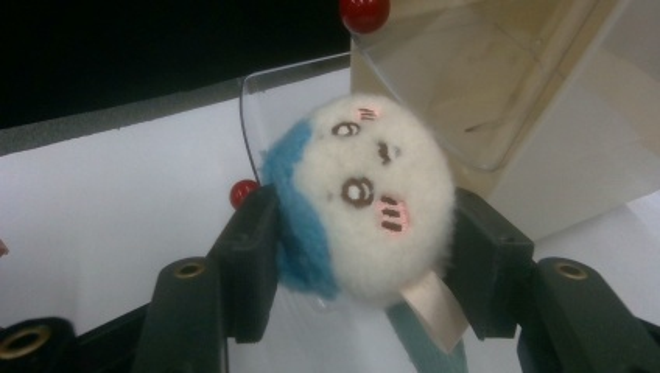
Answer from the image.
The offset in depth of pixel 528,216 relative to pixel 374,268 is 8.3cm.
A string stretched from the plush @ 366,216 to pixel 215,171 would measure 20.7cm.
The camera is separated from the plush @ 366,216 by 7.2cm.
Of pixel 383,126 and pixel 215,171, the more remote from the camera is pixel 215,171.
Pixel 424,146 sits 8.0cm from the camera.
Taking depth into account, pixel 528,216 and pixel 363,132 are 11.3cm apart.
